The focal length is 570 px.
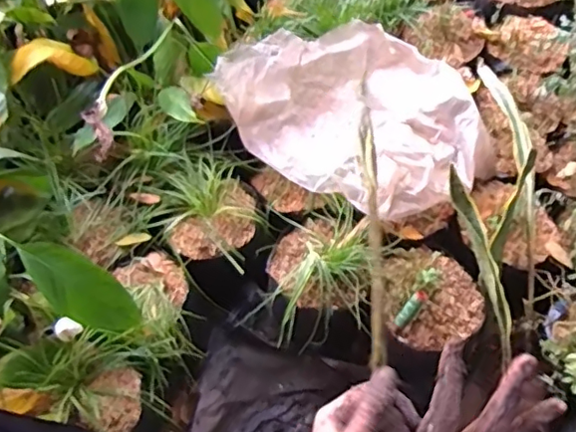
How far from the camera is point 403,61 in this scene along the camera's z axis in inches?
36.40

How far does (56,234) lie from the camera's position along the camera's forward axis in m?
0.845

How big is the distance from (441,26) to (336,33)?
10.75 inches

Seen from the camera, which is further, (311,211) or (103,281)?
(311,211)

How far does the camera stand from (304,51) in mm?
914

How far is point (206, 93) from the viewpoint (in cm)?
91.1

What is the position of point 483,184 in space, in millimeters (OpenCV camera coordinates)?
(300, -48, 880)

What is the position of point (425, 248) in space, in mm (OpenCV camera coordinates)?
(195, 46, 817)

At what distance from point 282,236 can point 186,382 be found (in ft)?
0.926

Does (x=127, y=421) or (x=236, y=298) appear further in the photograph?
(x=236, y=298)

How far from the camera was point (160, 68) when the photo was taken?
0.950 meters

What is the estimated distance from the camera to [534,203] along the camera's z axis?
800mm

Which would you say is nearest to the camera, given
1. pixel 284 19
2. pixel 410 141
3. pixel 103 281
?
pixel 103 281

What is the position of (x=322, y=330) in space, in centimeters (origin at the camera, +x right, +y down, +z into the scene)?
(4.7, 15.7, 78.4)

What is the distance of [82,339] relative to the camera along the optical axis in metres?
0.703

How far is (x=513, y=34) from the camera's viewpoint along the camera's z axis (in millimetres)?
1085

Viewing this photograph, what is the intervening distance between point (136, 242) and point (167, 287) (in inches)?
3.53

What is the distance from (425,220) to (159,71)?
0.494 metres

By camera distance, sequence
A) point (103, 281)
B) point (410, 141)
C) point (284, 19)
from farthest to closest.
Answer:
point (284, 19) > point (410, 141) > point (103, 281)

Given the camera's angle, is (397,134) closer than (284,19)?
Yes

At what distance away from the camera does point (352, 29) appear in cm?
92.1

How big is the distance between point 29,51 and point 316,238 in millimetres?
520

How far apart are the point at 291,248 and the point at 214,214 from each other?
13.2 centimetres
